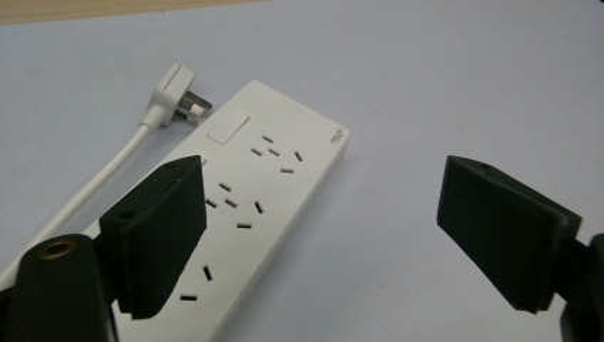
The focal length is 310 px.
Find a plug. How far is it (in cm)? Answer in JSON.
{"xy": [173, 101], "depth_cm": 20.3}
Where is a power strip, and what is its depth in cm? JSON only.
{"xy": [269, 146], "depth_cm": 19.9}
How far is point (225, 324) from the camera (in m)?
0.148
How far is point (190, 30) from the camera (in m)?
0.293
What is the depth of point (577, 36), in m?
0.386
